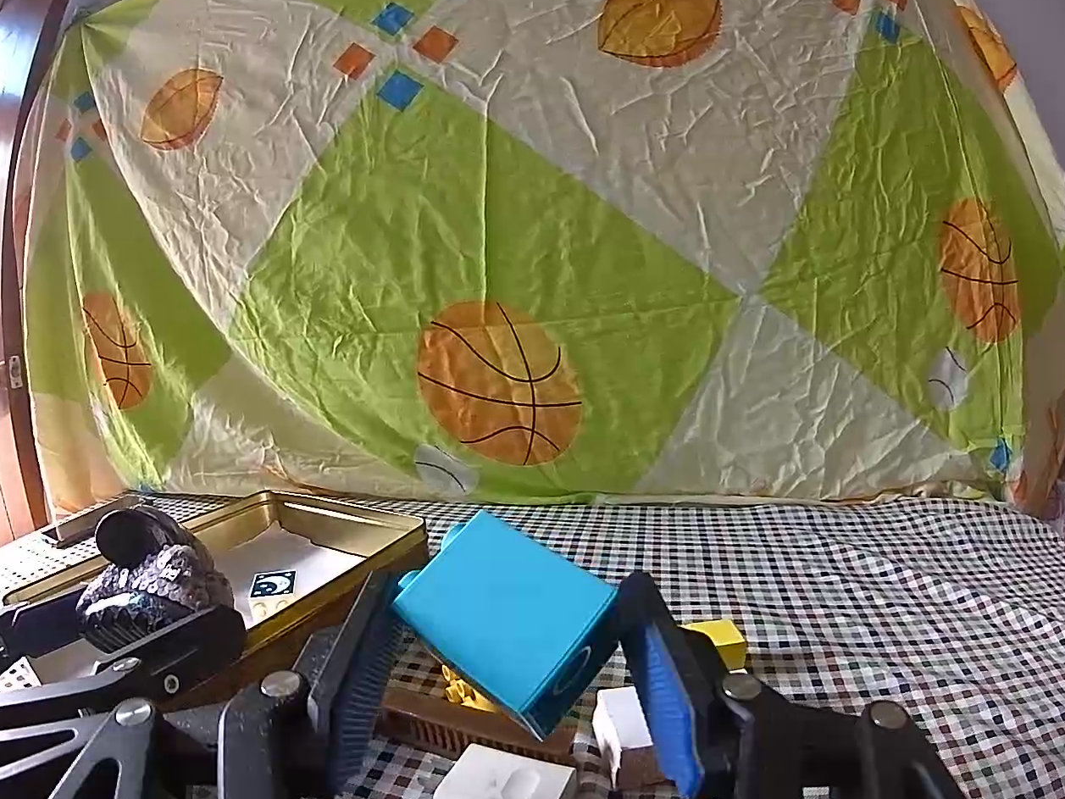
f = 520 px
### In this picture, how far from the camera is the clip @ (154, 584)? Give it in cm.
The camera is 13.3 cm from the clip @ (154, 584).

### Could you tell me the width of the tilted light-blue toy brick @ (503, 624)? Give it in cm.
About 4.3 cm across.

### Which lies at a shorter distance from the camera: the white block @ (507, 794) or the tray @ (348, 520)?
It's the white block.

